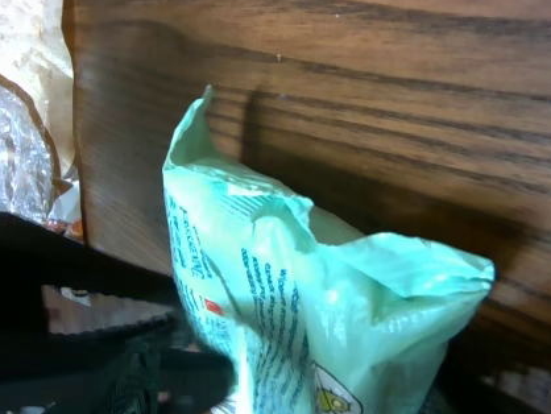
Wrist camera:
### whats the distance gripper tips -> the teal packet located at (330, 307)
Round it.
3 cm

